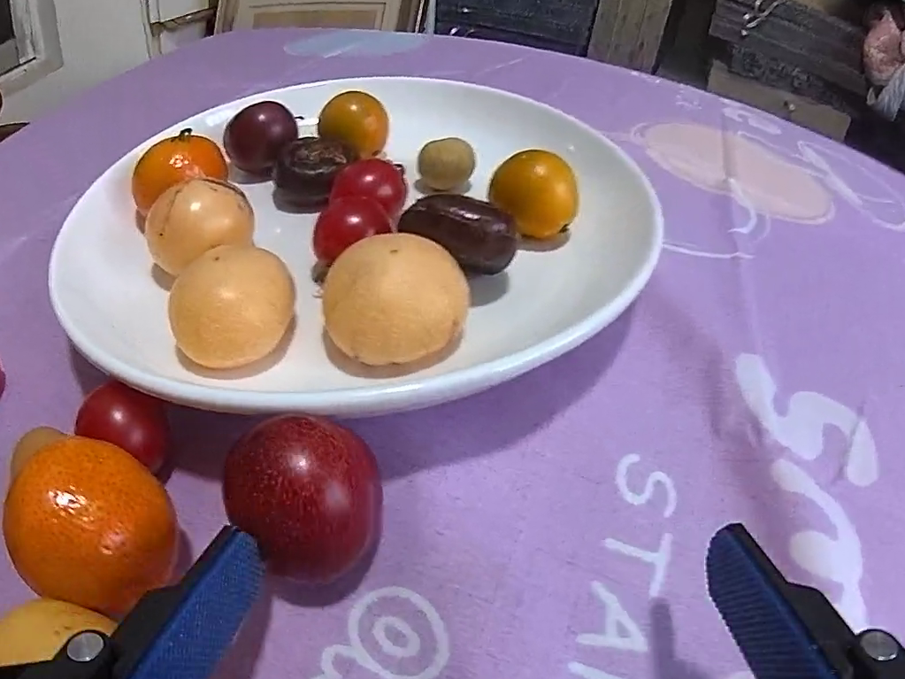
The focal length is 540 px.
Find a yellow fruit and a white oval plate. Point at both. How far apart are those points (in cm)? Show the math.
Yellow fruit: at (533, 186), depth ≈ 20.8 cm
White oval plate: at (553, 297), depth ≈ 20.0 cm
Gap across the image ≈ 4.7 cm
Depth gap = 20.8 - 20.0 = 0.8 cm
Distance = sqrt(gap across the image^2 + depth gap^2) = sqrt(4.7^2 + 0.8^2) = 4.8 cm
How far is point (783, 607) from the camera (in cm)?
7.6
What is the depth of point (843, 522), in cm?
15.3
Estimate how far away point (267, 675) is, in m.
0.113
